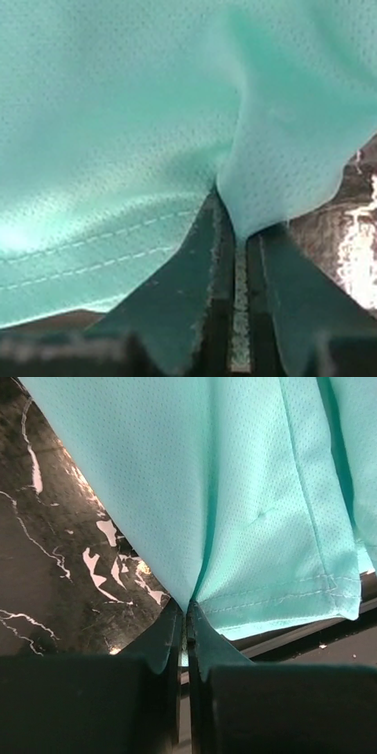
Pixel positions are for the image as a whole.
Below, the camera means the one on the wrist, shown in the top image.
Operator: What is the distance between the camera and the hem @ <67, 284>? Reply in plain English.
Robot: From where the picture was taken, the hem @ <67, 284> is about 169mm away.
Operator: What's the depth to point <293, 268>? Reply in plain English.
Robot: Along the camera's viewing axis, point <293, 268> is 102mm out.
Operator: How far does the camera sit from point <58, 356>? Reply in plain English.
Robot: Point <58, 356> is at a depth of 35mm.
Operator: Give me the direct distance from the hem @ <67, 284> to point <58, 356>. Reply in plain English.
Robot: distance from the hem @ <67, 284> to point <58, 356> is roughly 137mm
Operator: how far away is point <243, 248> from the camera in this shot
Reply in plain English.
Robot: The distance from the camera to point <243, 248> is 115mm.
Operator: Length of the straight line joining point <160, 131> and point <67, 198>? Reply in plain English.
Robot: Point <160, 131> and point <67, 198> are 27mm apart.
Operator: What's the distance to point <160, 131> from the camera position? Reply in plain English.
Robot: Along the camera's viewing axis, point <160, 131> is 151mm out.
